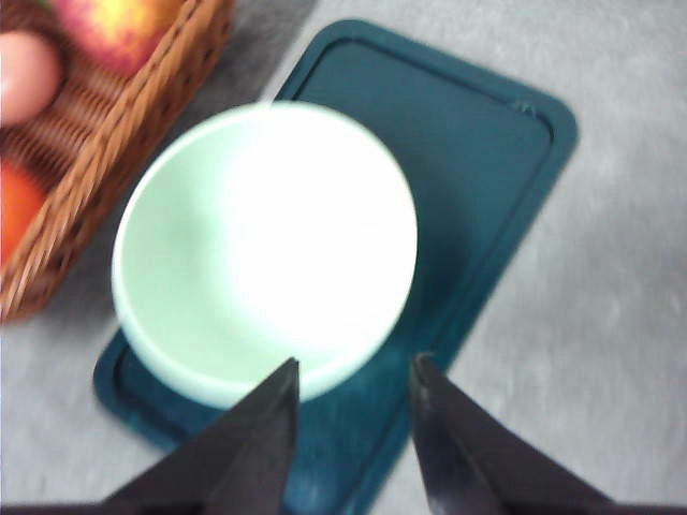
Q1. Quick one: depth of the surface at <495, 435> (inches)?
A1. 3.3

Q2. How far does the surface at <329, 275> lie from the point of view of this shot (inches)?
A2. 10.1

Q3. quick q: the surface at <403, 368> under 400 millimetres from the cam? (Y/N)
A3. Y.

